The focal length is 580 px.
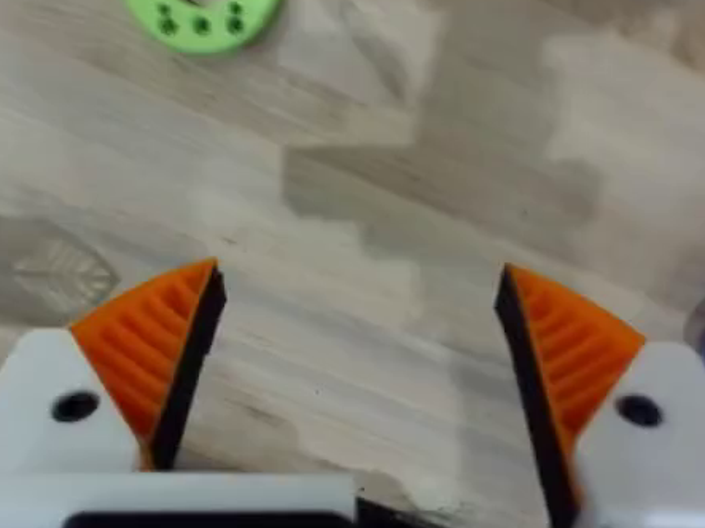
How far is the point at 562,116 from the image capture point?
35.3 cm

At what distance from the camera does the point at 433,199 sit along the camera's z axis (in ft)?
1.23

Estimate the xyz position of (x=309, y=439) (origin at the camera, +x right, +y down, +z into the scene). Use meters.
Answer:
(-0.033, 0.134, 0.445)

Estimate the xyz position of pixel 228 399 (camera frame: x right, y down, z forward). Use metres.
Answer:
(-0.093, 0.102, 0.437)

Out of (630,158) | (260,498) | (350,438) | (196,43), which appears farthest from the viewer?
(350,438)

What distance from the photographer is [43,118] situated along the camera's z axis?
36.8cm

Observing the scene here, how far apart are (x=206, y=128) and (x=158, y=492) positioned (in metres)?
0.30

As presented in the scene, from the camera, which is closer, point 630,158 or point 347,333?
point 630,158

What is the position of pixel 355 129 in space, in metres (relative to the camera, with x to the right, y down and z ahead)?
(0.002, -0.084, 0.362)

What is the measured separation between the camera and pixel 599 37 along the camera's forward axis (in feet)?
1.11

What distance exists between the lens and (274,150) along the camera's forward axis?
1.209 ft

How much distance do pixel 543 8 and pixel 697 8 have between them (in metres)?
0.09

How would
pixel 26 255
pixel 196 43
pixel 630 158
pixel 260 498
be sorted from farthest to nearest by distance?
1. pixel 26 255
2. pixel 630 158
3. pixel 196 43
4. pixel 260 498

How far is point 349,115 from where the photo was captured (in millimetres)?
359

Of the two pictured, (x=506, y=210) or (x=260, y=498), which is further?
(x=506, y=210)

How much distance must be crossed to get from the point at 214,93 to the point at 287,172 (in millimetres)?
66

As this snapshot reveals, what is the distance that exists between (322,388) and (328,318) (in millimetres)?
58

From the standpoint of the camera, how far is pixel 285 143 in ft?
1.20

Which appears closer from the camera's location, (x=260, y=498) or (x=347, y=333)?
(x=260, y=498)

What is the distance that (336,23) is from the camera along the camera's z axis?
341 mm

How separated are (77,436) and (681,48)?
1.205ft

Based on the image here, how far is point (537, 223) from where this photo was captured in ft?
1.24

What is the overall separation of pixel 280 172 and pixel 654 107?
0.23 meters
